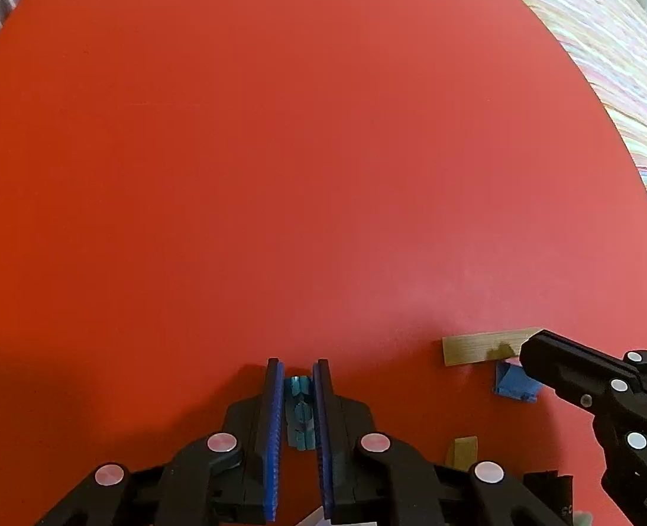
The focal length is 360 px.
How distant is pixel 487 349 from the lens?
14.5cm

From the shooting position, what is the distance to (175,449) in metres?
0.109

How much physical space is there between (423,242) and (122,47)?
0.199 meters

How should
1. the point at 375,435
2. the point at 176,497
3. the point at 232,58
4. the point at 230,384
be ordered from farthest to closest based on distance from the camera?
1. the point at 232,58
2. the point at 230,384
3. the point at 375,435
4. the point at 176,497

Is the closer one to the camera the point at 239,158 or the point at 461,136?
the point at 239,158

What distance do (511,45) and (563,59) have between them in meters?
0.088

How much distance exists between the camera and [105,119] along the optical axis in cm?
14.5

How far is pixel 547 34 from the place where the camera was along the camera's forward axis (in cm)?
28.3

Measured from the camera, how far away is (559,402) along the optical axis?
14.7 centimetres

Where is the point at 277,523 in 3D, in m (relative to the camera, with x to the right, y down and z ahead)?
(-0.015, 0.095, 0.107)

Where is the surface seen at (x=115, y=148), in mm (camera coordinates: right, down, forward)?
(-94, -54, 141)

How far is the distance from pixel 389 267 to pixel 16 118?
0.212 meters

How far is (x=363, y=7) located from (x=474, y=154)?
136 millimetres

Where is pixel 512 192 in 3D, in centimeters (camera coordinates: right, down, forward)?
(10.5, -4.0, 18.0)

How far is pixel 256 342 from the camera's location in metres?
0.128

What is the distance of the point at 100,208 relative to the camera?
13.1 centimetres

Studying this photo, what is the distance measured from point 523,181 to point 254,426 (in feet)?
0.618

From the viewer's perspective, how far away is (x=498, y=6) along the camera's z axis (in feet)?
0.896

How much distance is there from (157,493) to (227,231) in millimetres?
100

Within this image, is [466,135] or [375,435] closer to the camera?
[375,435]

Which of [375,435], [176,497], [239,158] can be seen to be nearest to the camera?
[176,497]

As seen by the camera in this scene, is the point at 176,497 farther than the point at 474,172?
No

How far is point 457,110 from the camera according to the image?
0.191m
